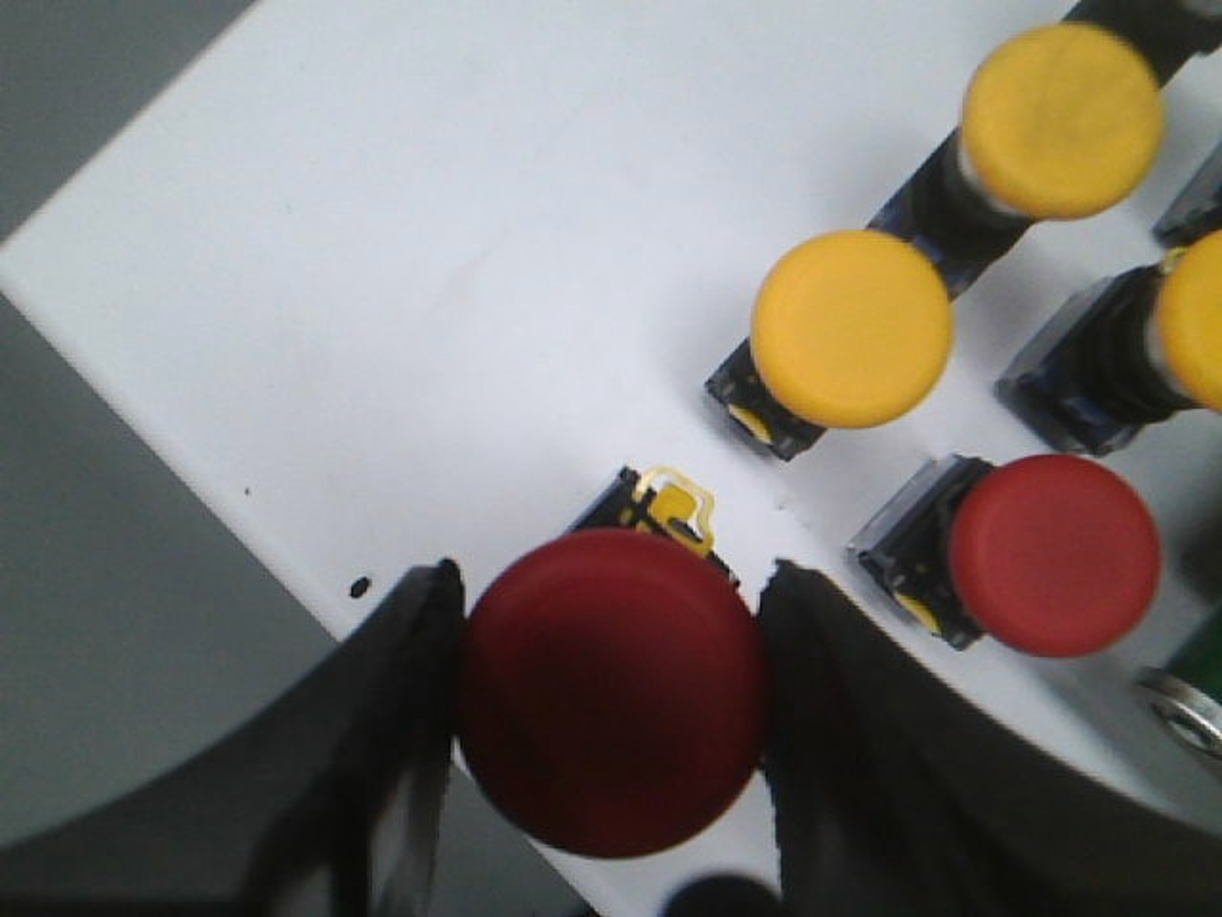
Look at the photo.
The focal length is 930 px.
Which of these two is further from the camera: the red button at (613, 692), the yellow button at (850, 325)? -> yellow button
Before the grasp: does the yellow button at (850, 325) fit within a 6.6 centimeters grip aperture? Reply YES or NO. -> YES
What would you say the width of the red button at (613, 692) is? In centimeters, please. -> 3.7
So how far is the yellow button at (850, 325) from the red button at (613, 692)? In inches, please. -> 3.8
